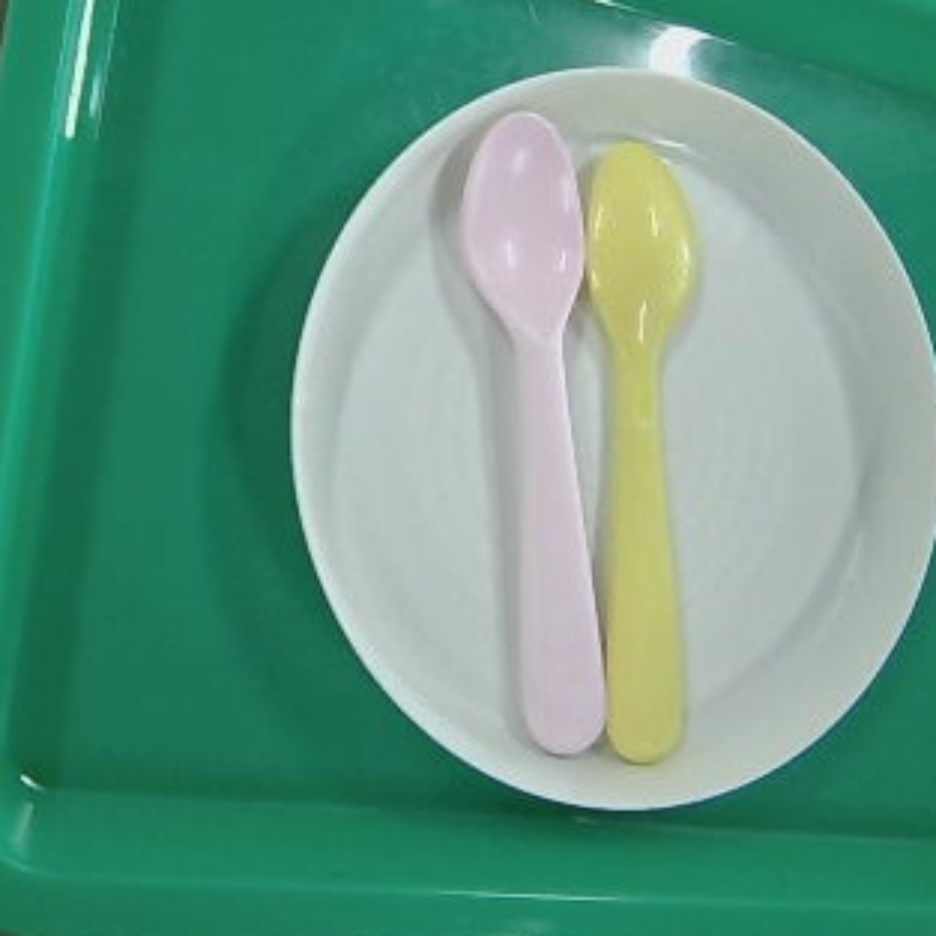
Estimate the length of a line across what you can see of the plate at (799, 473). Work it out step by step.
Real size ≈ 18.7 cm
Opposite edges: (617, 67), (617, 808)
Size in pixels = 808 - 67 = 741 px
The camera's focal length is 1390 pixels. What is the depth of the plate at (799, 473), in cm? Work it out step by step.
Distance = focal length * real size / size in pixels = 1390 * 18.7 / 741 = 35.1 cm
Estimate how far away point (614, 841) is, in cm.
35.2
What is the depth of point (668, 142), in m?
0.370
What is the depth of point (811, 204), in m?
0.377
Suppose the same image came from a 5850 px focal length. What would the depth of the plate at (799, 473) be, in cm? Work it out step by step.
Distance = focal length * real size / size in pixels = 5850 * 18.7 / 741 = 147.6 cm
